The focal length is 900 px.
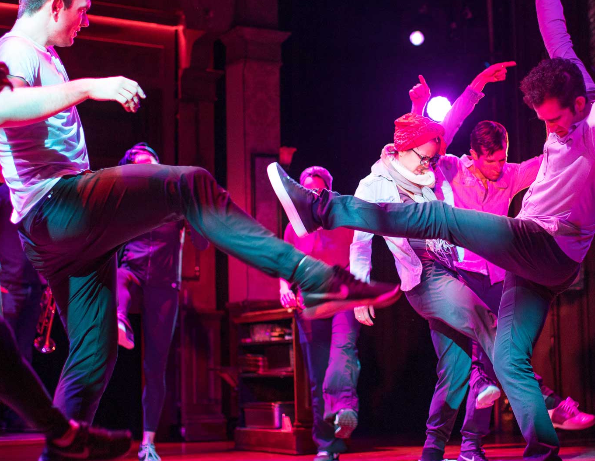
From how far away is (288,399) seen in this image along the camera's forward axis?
24.1 feet

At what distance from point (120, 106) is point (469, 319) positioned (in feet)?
17.5

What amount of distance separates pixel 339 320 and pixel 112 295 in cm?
318

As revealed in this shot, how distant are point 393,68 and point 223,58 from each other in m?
1.70

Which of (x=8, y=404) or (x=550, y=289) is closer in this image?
(x=8, y=404)

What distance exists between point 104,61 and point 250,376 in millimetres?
3401

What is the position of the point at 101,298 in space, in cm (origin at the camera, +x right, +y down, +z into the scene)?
(-65, 23, 298)

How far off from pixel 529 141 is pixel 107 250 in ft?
18.9

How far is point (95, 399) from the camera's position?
2.92 meters

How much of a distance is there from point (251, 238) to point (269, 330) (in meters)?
4.77

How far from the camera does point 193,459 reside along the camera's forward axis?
257 inches

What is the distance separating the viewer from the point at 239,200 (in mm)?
8474

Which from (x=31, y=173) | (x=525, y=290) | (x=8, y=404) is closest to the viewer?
(x=8, y=404)

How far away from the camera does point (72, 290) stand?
298cm

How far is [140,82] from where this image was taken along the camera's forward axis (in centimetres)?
874

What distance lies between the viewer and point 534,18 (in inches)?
315

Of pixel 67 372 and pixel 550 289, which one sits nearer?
pixel 67 372

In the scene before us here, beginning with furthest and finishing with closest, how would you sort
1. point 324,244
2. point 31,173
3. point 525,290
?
point 324,244 → point 525,290 → point 31,173

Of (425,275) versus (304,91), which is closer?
(425,275)

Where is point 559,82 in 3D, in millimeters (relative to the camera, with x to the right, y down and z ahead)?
(1052, -597, 3592)

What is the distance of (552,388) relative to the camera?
7.76 metres

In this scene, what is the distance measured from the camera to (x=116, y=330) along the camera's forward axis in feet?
10.1

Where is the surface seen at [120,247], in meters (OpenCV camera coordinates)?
(-0.57, 0.05, 2.91)
